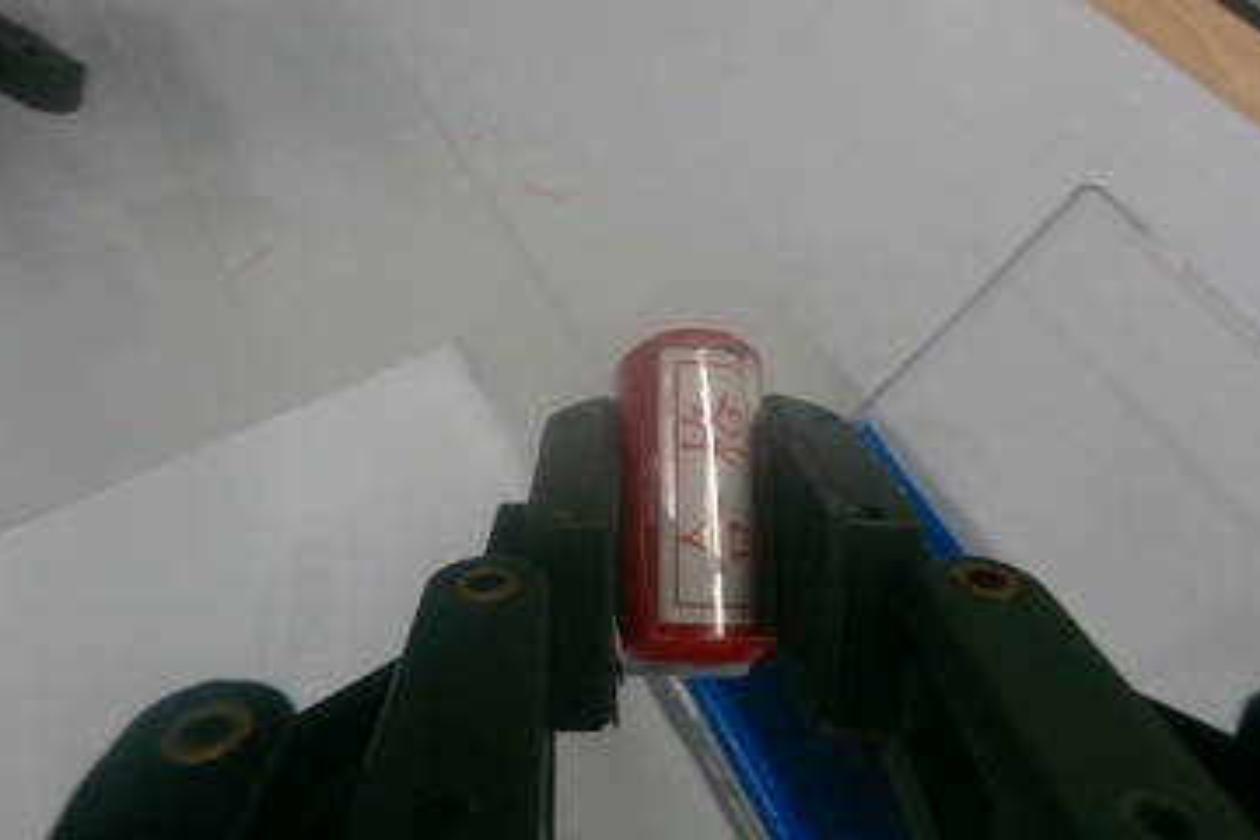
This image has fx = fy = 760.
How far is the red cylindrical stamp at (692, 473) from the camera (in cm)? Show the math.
True span ~ 4.1 cm
Edges: (690, 330), (695, 663)
Apparent span = sqrt((695 - 690)**2 + (663 - 330)**2) = 333 px
Depth = focal length * true span / apparent span = 760 * 4.1 / 333 = 9.4 cm
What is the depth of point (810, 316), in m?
0.253
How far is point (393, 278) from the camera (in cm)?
25.3
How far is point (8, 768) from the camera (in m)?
0.176
